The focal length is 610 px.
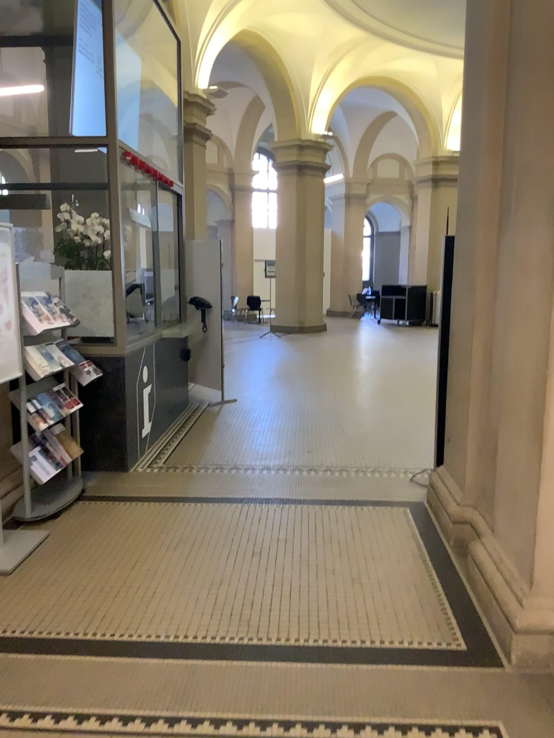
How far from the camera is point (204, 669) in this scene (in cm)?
239

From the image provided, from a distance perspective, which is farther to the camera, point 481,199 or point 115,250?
point 115,250

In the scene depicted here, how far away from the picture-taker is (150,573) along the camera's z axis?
10.4 feet

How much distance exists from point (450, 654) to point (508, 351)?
130 cm

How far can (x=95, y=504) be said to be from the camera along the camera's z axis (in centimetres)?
409

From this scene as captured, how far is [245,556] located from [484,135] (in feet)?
8.51

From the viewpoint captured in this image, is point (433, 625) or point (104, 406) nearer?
point (433, 625)

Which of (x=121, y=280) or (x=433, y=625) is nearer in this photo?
(x=433, y=625)

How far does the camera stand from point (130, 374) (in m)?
4.73

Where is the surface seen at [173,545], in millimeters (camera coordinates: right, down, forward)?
(-593, 1063, 3512)

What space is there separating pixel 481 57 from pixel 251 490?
306 centimetres

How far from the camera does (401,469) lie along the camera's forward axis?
15.5ft

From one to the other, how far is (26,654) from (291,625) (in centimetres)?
111

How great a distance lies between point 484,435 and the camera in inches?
119

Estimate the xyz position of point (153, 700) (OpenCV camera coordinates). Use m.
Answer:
(-0.45, 1.25, 2.23)

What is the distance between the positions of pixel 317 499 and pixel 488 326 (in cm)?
183

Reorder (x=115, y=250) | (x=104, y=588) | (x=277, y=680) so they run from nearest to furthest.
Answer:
(x=277, y=680) → (x=104, y=588) → (x=115, y=250)

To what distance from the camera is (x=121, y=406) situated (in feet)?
15.5

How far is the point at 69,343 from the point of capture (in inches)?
179

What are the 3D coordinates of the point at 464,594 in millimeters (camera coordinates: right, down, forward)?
(917, 1132, 2955)

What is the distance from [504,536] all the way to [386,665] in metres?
0.77

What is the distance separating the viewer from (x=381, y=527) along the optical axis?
3746 mm

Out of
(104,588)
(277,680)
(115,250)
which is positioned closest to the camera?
(277,680)
